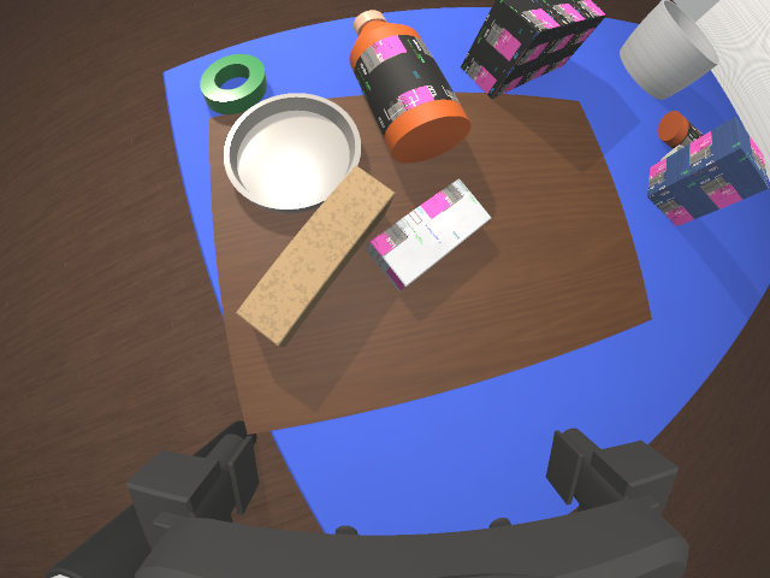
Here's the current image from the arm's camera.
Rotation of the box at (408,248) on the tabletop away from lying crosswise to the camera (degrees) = 39
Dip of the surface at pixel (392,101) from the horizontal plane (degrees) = 52
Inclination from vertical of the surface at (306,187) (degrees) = 90
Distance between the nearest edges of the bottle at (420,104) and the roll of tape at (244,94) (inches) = 3
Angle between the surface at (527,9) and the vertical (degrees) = 90
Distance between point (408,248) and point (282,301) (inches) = 4
